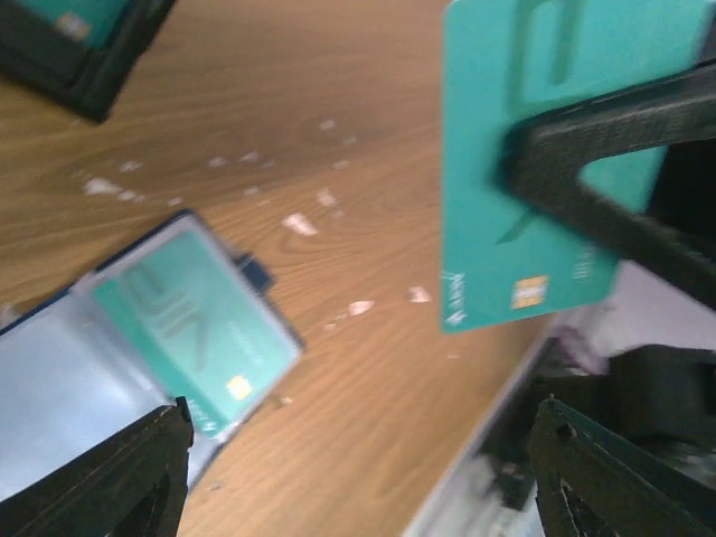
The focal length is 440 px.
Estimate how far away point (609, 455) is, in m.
0.067
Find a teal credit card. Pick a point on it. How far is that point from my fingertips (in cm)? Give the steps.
Where the fingertips would meet: at (359, 430), depth ≈ 9.5 cm
Teal credit card: at (207, 336), depth ≈ 20.8 cm
Forward = object depth - fingertip depth = 20.8 - 9.5 = 11.3 cm
Right of the fingertips ≈ -7.1 cm
Down from the fingertips ≈ -0.4 cm
Straight-line distance = sqrt(forward^2 + right^2 + down^2) = sqrt(11.3^2 + (-7.1)^2 + (-0.4)^2) = 13.4 cm
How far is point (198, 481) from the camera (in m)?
0.205
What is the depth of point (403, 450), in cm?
30.0
